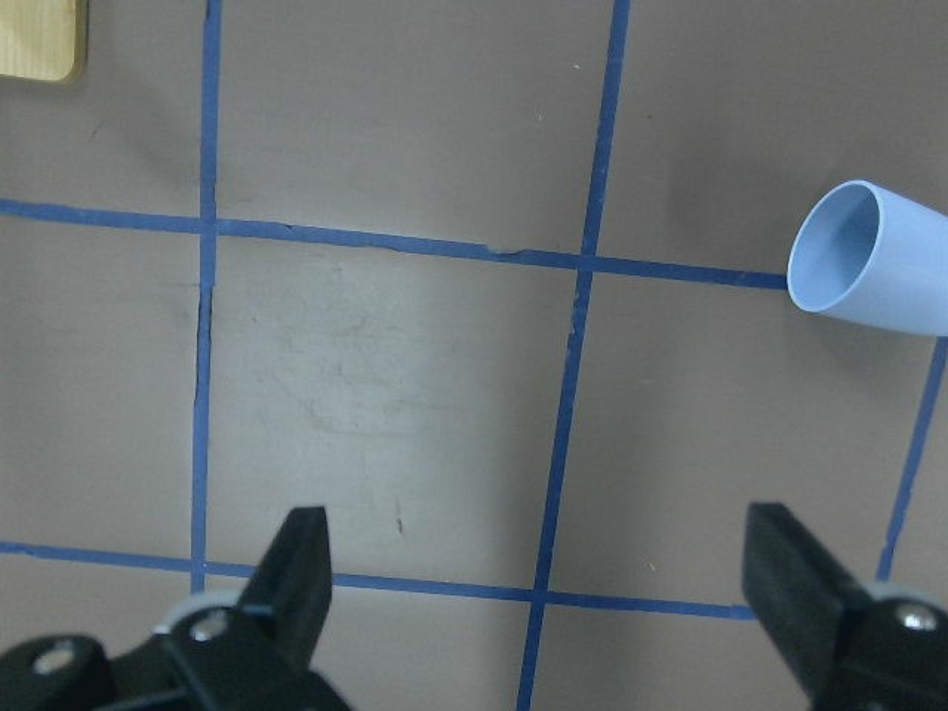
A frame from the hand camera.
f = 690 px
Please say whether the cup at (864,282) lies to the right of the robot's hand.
Yes
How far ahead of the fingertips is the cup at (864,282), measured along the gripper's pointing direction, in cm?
22.7 centimeters
